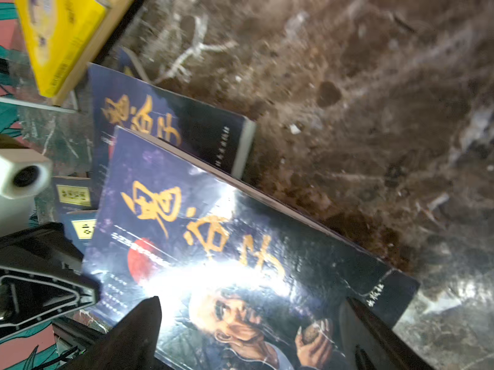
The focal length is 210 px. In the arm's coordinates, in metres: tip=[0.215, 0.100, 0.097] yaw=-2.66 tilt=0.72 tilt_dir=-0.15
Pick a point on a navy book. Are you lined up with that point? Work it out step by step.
Navy book: pixel (252, 275)
Going straight down, the gripper lands at: (286, 273)
Offset right in the image ≈ -0.021 m
Offset up in the image ≈ -0.004 m
Image right, in the arm's axes = (cos(yaw), sin(yaw)) = (cos(-2.66), sin(-2.66)) = (-0.886, -0.463)
Image up, in the arm's axes = (-sin(yaw), cos(yaw)) = (0.463, -0.886)
Move = offset right × image right + offset up × image up = -0.021 × (-0.886, -0.463) + (-0.004) × (0.463, -0.886) = (0.017, 0.013) m
Goal = tip + move = (0.215, 0.100) + (0.017, 0.013) = (0.232, 0.113) m
Length of the move = √(0.017² + 0.013²) = 0.021 m
Lined up (within 0.02 m)? 0.021 ≥ 0.02, so no
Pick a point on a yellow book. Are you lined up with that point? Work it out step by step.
Yellow book: pixel (58, 23)
Going straight down, the gripper lands at: (286, 273)
Offset right in the image ≈ -0.284 m
Offset up in the image ≈ 0.231 m
Image right, in the arm's axes = (cos(yaw), sin(yaw)) = (cos(-2.66), sin(-2.66)) = (-0.886, -0.463)
Image up, in the arm's axes = (-sin(yaw), cos(yaw)) = (0.463, -0.886)
Move = offset right × image right + offset up × image up = -0.284 × (-0.886, -0.463) + 0.231 × (0.463, -0.886) = (0.359, -0.073) m
Goal = tip + move = (0.215, 0.100) + (0.359, -0.073) = (0.574, 0.027) m
Length of the move = √(0.359² + (-0.073)²) = 0.366 m
Lined up (within 0.02 m)? 0.366 ≥ 0.02, so no
